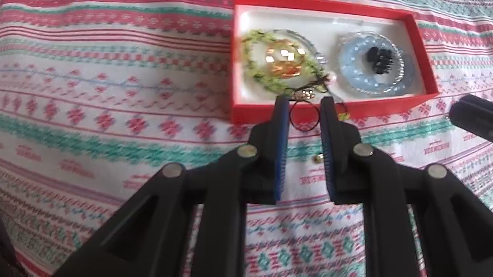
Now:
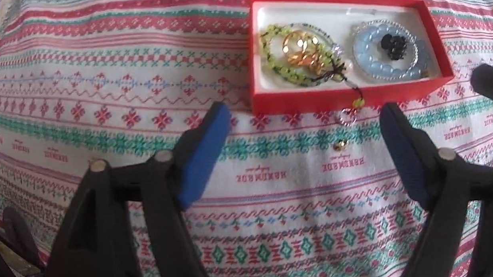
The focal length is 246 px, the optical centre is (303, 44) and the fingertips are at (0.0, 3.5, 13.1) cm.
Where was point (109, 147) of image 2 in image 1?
[83, 151]
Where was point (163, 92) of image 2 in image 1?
[138, 94]
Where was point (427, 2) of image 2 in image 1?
[413, 15]
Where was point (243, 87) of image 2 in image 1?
[222, 93]
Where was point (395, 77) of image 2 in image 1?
[379, 92]
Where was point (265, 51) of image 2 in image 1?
[246, 57]
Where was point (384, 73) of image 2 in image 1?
[368, 86]
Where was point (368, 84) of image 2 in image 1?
[352, 97]
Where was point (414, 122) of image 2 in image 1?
[395, 136]
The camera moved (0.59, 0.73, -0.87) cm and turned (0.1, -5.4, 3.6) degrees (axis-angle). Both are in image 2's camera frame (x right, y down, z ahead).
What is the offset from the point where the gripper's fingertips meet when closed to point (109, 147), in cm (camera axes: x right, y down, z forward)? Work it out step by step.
Same point in image 1: (83, 151)
Lens distortion: too large to triangulate
Depth by eye ≈ 13.9 cm
Right of the camera ≈ -15.7 cm
Down from the camera ≈ 8.4 cm
Offset = (right, down, depth) − fingertips = (-15.7, 8.4, 13.9) − (0.0, 3.5, 13.1) = (-15.7, 4.9, 0.8) cm
Between the fingers? no
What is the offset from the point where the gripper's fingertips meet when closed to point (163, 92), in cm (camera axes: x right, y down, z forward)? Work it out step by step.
Same point in image 1: (138, 94)
Lens distortion: too large to triangulate
Depth by eye ≈ 18.4 cm
Right of the camera ≈ -12.1 cm
Down from the camera ≈ 4.2 cm
Offset = (right, down, depth) − fingertips = (-12.1, 4.2, 18.4) − (0.0, 3.5, 13.1) = (-12.1, 0.7, 5.3) cm
Between the fingers? no
